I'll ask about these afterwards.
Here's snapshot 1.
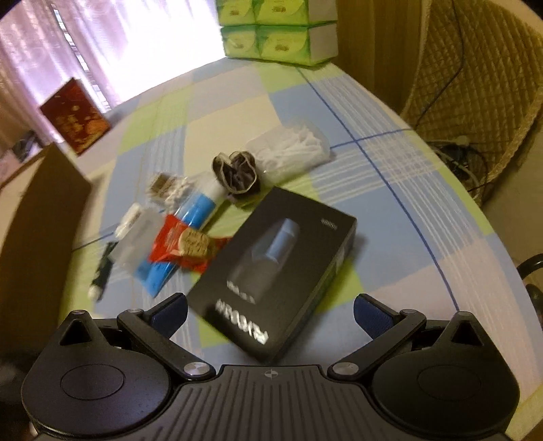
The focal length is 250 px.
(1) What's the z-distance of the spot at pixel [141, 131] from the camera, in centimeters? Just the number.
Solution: 42.4
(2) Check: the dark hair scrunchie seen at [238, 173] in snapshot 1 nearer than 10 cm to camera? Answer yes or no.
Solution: No
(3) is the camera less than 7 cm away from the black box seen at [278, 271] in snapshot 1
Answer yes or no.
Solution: No
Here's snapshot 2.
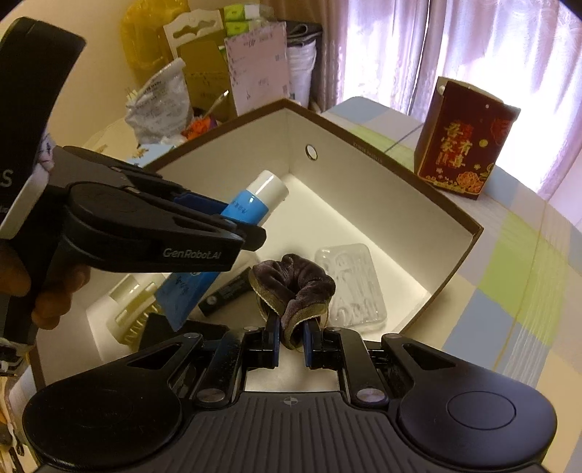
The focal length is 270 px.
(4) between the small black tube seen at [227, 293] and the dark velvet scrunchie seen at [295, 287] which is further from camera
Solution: small black tube
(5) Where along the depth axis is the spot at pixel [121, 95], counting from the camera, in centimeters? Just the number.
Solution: 108.7
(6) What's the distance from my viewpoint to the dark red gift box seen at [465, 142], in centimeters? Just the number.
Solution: 25.9
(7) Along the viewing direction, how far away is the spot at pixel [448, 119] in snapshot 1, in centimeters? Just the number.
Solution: 57.7
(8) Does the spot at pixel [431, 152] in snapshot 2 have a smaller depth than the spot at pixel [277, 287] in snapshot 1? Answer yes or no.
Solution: No
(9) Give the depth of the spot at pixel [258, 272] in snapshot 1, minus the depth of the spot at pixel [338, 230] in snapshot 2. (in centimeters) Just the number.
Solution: -12.9
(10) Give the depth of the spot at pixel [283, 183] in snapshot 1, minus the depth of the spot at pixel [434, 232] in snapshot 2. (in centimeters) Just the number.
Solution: 7.4
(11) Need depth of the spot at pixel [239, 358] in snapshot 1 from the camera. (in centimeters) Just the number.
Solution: 20.1
